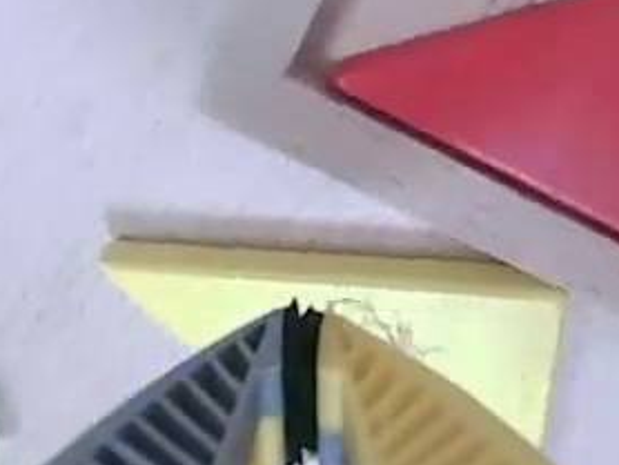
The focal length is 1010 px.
Operator: Between the square wooden tray at [413, 170] and the point at [370, 76], what's the distance, in mm? A rough figure will do.
Robot: 16 mm.
Operator: Between the point at [584, 379] and the point at [555, 310], what's the distance, in mm? A rough figure will do.
Robot: 17 mm.
Operator: Between the point at [183, 319] and the point at [559, 454], what's the distance?
A: 65 mm
B: 30 mm
Robot: A
Operator: Between the point at [110, 274] and the point at [468, 21], what's the distance?
A: 63 mm
B: 30 mm
Robot: A
